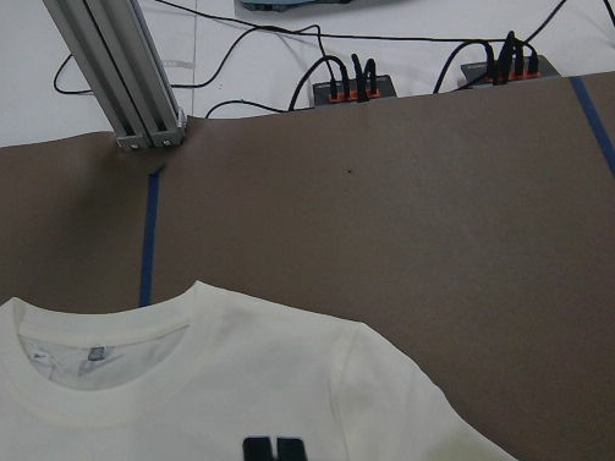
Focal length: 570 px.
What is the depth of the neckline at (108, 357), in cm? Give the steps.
Real size ≈ 17.1 cm
Endpoints: (1, 367), (206, 349)
Size in the image = √((206 − 1)² + (367 − 349)²) = 206 px
Depth = focal length × real size / size in the image = 570 × 17.1 / 206 = 47.3 cm
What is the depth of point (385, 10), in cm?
76.7
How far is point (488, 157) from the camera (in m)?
0.49
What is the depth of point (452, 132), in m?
0.52
